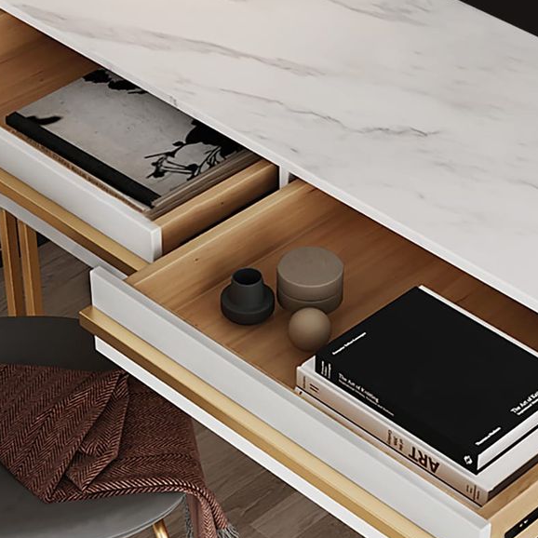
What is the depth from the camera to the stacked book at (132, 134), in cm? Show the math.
Opposite edges: (6, 118), (258, 159)
True size parallel to the image plane: about 34.9 cm
Size in pixels = sqrt((258 - 6)^2 + (159 - 118)^2) = 255 px
Focal length: about 1780 px
Distance = focal length * true size / size in pixels = 1780 * 34.9 / 255 = 243.6 cm
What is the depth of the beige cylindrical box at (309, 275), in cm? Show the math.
Opposite edges: (275, 279), (343, 279)
True size parallel to the image plane: about 8.4 cm
Size in pixels = 343 - 275 = 68 px
Distance = focal length * true size / size in pixels = 1780 * 8.4 / 68 = 219.9 cm
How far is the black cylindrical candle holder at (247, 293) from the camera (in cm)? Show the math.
Opposite edges: (247, 267), (247, 325)
True size parallel to the image plane: about 7.2 cm
Size in pixels = 325 - 267 = 58 px
Distance = focal length * true size / size in pixels = 1780 * 7.2 / 58 = 221.0 cm
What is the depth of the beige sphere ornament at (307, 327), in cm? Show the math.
Opposite edges: (309, 307), (309, 351)
True size parallel to the image plane: about 5.4 cm
Size in pixels = 351 - 307 = 44 px
Distance = focal length * true size / size in pixels = 1780 * 5.4 / 44 = 218.5 cm
